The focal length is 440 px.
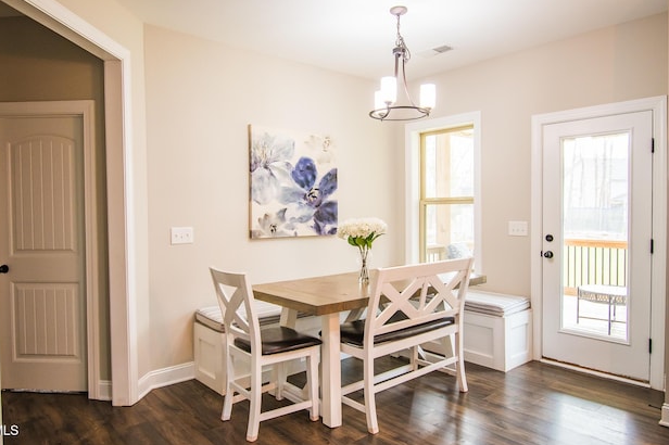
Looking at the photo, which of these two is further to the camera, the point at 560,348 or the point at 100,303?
the point at 560,348

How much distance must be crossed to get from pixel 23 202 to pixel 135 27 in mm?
1422

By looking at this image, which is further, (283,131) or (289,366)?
(283,131)

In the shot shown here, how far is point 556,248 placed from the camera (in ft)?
11.8

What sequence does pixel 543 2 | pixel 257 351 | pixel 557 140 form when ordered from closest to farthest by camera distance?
pixel 257 351 < pixel 543 2 < pixel 557 140

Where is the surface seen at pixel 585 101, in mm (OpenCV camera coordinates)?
(1926, -929, 3409)

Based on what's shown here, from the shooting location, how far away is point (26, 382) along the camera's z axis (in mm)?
3065

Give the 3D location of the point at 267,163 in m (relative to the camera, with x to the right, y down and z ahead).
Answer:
(-0.56, -0.50, 3.74)

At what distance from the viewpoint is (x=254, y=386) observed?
2.37m

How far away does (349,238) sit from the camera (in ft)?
9.77

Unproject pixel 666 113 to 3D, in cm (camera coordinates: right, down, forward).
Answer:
(225, -74, 302)

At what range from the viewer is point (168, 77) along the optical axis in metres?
3.21

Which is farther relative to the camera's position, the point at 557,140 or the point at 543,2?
the point at 557,140

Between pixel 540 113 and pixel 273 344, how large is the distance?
284 centimetres

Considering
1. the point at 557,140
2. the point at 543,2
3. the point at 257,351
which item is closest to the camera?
the point at 257,351

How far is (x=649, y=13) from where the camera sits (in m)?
3.04

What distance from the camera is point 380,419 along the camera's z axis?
2.63 meters

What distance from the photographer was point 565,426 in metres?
2.54

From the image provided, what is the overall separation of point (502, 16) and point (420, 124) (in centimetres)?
154

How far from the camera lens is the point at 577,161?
137 inches

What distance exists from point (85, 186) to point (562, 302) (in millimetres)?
3649

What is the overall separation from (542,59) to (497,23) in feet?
2.30

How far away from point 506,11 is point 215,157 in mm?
2330
